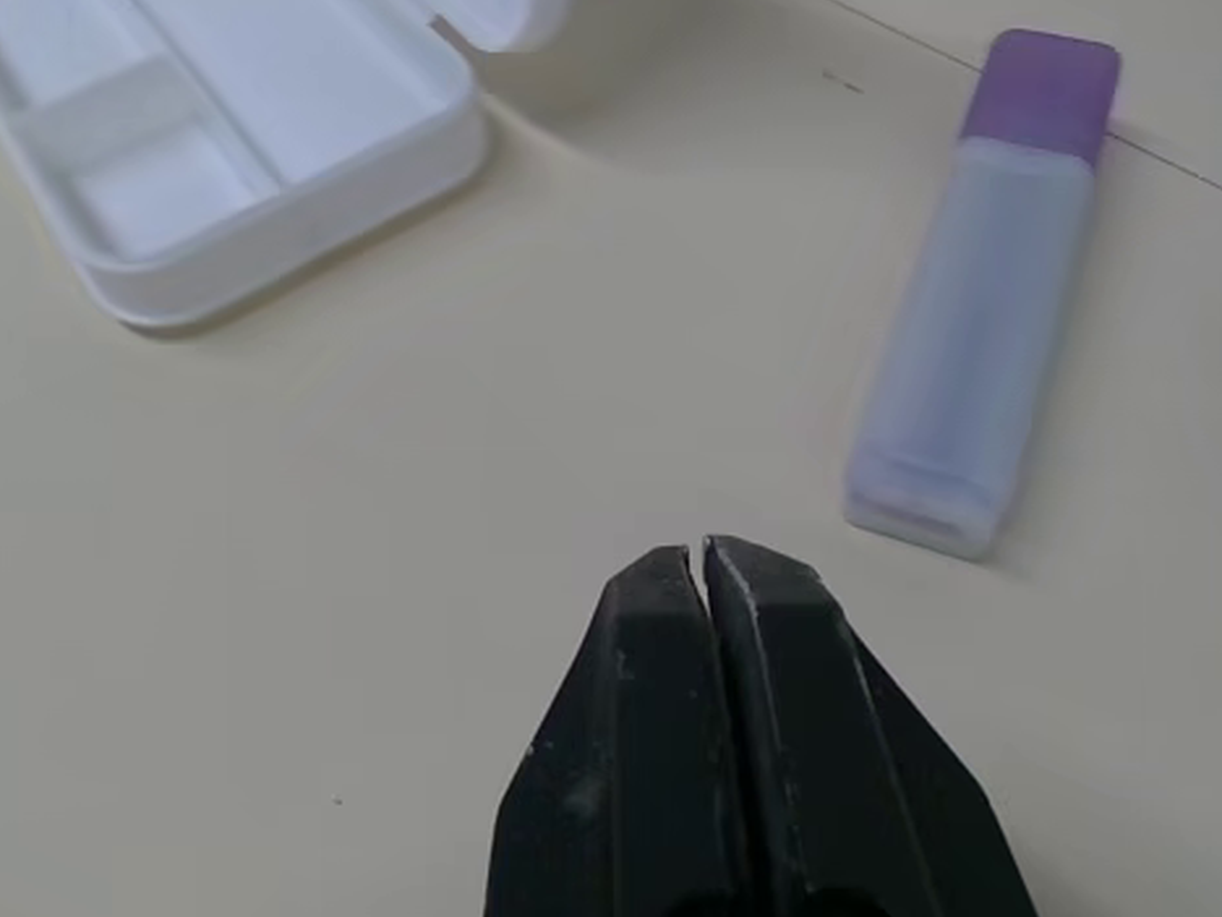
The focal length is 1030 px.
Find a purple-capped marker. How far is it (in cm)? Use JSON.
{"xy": [988, 283], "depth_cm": 21.3}
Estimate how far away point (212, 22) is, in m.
0.270
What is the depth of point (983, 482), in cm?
19.4
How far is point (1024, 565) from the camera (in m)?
0.195
